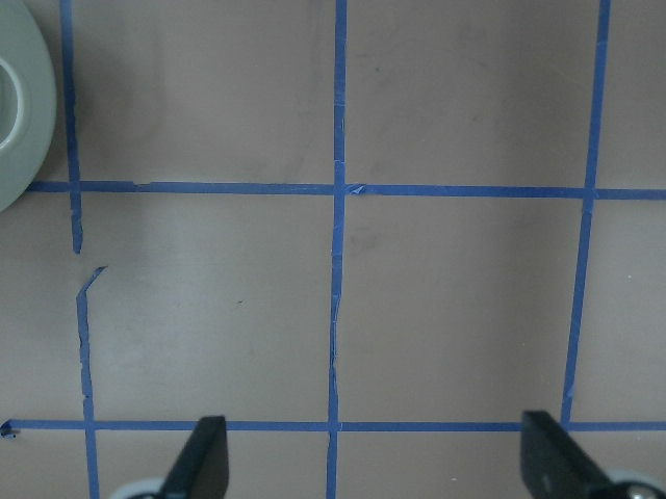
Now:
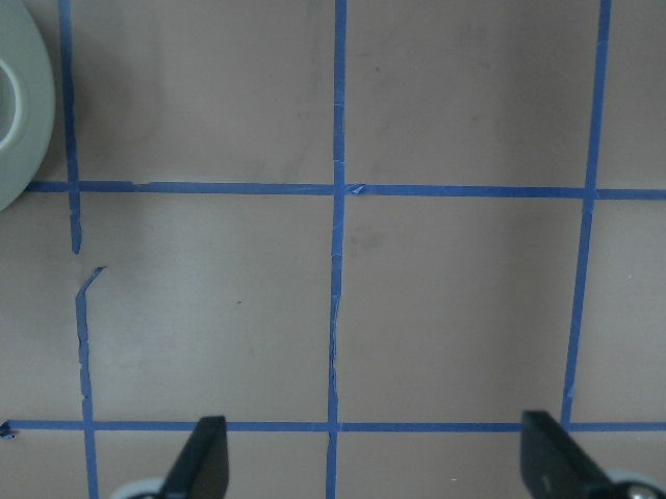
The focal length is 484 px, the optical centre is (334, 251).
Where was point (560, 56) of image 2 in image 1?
[559, 56]
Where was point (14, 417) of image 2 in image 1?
[15, 416]
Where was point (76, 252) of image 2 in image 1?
[77, 251]
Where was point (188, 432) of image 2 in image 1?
[189, 432]
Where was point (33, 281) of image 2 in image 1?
[34, 281]
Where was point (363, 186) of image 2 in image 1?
[363, 186]
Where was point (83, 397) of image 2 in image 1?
[84, 397]
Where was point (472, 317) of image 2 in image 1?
[473, 317]
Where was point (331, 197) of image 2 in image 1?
[331, 196]
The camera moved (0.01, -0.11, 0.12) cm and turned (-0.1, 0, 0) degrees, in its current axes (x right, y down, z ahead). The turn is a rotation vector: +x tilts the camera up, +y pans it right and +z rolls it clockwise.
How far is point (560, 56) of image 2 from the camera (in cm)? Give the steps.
Match in image 1: (559, 56)
Lens distortion: small
With the camera's turn undone = (559, 56) rotated by (0.1, 0, 0) degrees = (559, 55)
Parallax in x = 559 - 560 = -1 px, too small to triangulate
Estimated depth ≈ 43.4 cm
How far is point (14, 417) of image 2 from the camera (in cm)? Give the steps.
Match in image 1: (15, 416)
Lens distortion: small
With the camera's turn undone = (15, 416) rotated by (0.1, 0, 0) degrees = (15, 415)
Parallax in y = 415 - 417 = -2 px, too small to triangulate
Estimated depth ≈ 48.2 cm
